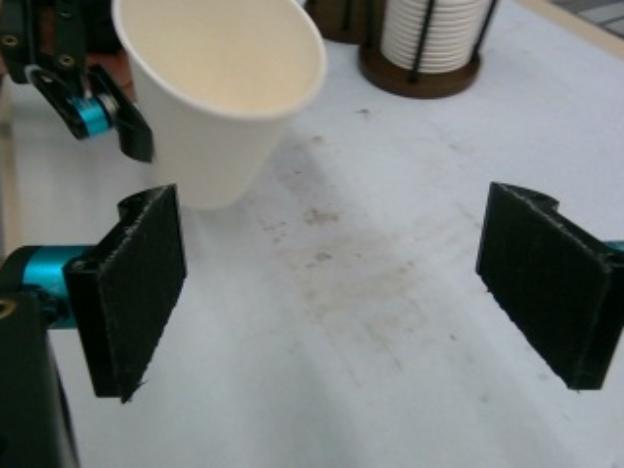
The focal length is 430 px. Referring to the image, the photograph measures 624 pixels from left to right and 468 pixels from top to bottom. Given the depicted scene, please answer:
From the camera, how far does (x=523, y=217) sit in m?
0.094

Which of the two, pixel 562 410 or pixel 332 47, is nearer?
pixel 562 410

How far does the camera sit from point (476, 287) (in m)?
0.239

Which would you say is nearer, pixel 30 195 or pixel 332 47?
pixel 30 195

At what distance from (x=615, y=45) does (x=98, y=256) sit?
19.43 inches

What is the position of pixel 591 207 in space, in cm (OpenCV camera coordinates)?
(18.0, -1.7, 27.7)

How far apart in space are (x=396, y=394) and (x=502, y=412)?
48 mm

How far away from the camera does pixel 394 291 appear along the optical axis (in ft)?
0.778

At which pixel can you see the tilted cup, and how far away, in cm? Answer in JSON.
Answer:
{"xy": [221, 92], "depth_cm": 19.9}

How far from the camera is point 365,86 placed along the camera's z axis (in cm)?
36.0

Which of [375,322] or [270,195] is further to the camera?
[270,195]

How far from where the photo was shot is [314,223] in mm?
267

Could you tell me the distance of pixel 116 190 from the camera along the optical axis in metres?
0.285

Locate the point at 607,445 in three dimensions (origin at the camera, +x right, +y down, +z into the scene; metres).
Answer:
(0.130, 0.093, 0.190)

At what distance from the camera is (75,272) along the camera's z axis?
68 millimetres

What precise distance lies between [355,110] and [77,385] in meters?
0.268

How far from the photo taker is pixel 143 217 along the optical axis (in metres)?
0.088

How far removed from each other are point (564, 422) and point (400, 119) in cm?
22.7
